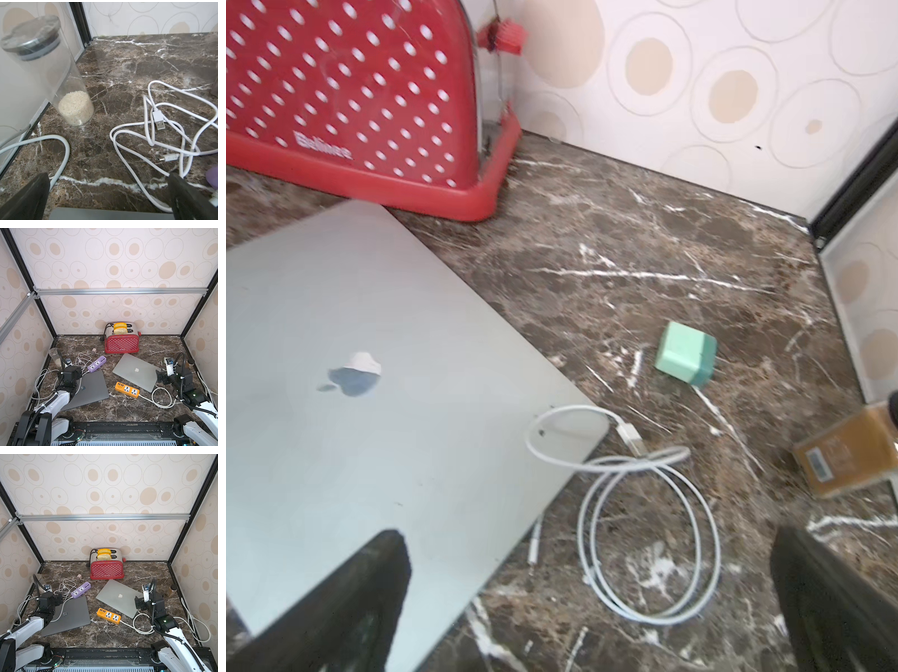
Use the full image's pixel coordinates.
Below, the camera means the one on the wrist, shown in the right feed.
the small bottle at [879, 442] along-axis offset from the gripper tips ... 13.1 cm.
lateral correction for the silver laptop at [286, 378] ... Left.
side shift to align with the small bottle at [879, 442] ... 19.0 cm right.
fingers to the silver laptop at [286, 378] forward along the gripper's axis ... 14.6 cm.
